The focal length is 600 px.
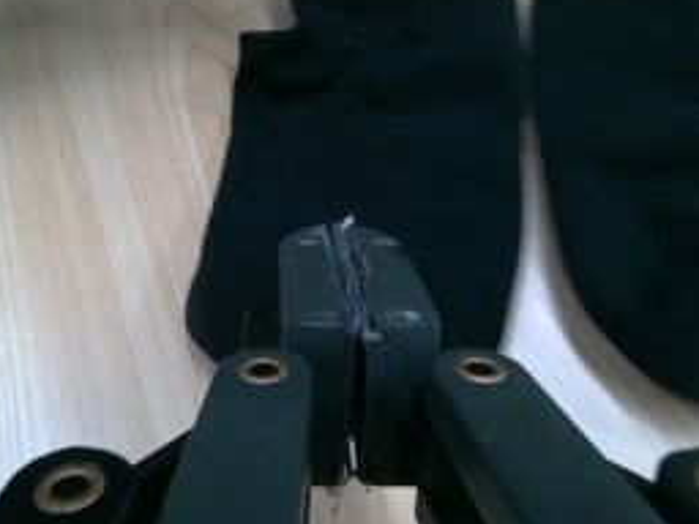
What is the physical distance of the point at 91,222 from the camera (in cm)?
16.7

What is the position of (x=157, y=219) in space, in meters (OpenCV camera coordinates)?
(-0.055, -0.012, 0.166)

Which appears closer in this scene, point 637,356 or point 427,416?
point 427,416

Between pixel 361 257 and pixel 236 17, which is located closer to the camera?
pixel 361 257

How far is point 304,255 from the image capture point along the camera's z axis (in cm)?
9.8

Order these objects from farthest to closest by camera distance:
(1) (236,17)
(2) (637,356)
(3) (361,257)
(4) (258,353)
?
1. (1) (236,17)
2. (2) (637,356)
3. (3) (361,257)
4. (4) (258,353)

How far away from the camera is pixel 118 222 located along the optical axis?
0.545ft

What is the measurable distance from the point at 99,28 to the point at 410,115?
12.3cm

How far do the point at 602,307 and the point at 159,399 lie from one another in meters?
0.10

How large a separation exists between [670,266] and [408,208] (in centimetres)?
6.1

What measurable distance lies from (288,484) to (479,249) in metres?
0.10

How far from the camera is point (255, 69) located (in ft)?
0.61

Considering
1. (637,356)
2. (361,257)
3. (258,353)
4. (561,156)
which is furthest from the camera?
(561,156)

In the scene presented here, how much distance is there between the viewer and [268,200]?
0.539ft

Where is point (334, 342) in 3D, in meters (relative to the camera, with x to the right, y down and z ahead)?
(-0.002, 0.011, 0.080)

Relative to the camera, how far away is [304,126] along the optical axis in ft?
0.57

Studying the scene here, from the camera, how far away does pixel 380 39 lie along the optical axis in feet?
0.61

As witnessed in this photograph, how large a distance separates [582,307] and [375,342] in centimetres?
8.3

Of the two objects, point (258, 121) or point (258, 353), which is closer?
point (258, 353)

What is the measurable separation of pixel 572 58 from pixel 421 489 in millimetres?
142

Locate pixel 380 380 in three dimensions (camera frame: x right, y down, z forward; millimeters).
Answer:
(4, 16, 79)

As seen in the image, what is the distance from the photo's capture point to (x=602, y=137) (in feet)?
0.53

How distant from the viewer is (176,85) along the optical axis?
0.623 feet
